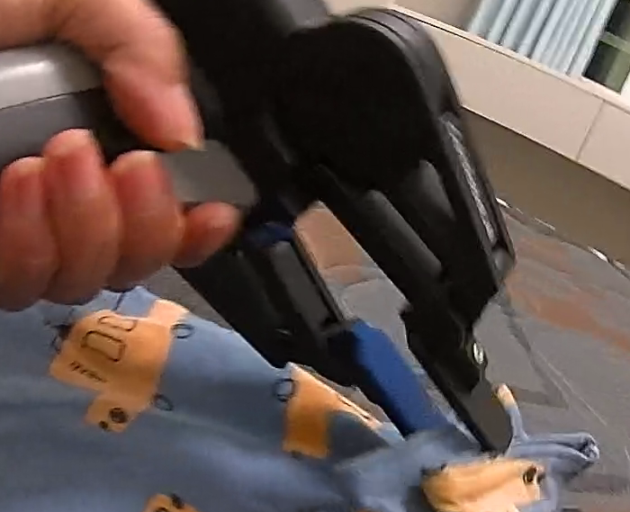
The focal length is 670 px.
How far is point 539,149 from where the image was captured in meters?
2.049

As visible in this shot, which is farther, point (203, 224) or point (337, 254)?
point (337, 254)

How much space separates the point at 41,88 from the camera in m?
0.142

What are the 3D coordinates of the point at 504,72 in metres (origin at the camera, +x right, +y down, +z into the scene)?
(0.490, -0.509, 1.731)

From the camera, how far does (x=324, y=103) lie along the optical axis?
0.569ft

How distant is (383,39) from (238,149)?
5.4 cm

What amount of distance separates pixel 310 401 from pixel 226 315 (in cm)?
4.9

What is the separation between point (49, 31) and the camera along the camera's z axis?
0.501 feet

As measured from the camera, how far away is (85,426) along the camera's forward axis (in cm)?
20.4

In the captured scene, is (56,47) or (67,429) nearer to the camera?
(56,47)

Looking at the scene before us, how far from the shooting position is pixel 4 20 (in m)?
0.147

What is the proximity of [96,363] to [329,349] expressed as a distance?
3.32 inches

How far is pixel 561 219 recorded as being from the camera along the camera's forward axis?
205.1cm

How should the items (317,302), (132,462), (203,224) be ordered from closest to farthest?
(203,224)
(132,462)
(317,302)

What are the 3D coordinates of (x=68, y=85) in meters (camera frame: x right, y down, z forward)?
(-0.059, -0.041, 0.148)

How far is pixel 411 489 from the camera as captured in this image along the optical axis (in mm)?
187

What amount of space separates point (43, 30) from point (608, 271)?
1.104 metres

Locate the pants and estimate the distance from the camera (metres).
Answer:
(29, 403), 0.201 metres
